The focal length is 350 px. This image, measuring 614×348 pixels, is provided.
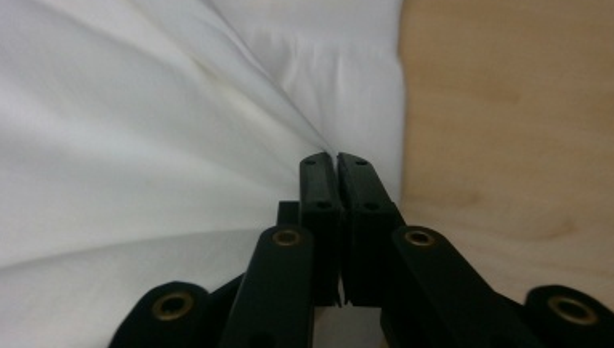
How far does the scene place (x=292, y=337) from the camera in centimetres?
5.0

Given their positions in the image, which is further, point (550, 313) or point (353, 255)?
point (353, 255)

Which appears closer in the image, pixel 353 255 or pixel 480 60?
pixel 353 255

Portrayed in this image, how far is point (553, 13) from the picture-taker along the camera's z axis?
0.209 meters

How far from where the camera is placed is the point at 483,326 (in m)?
0.052

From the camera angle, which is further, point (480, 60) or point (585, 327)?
point (480, 60)

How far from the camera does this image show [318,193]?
8.6 centimetres

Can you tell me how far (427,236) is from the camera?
7.4 cm

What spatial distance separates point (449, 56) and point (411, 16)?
39mm

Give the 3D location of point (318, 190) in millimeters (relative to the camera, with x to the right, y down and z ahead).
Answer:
(3, 4, 88)

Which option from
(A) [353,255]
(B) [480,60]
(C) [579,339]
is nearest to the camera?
(C) [579,339]

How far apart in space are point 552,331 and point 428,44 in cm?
17.9

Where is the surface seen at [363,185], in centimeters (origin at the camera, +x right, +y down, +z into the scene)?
(1.4, 0.3, 8.9)

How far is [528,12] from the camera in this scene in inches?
8.31

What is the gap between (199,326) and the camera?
0.055m

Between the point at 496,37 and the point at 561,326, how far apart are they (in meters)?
0.191

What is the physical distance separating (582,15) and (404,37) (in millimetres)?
107

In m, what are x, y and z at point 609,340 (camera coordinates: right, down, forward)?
(0.044, 0.024, 0.053)

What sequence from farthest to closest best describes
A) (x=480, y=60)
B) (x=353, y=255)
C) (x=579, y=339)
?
(x=480, y=60)
(x=353, y=255)
(x=579, y=339)

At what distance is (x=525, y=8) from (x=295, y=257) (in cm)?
23.0

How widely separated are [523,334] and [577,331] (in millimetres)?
12

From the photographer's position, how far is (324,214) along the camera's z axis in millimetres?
79

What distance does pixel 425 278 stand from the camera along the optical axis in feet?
0.203
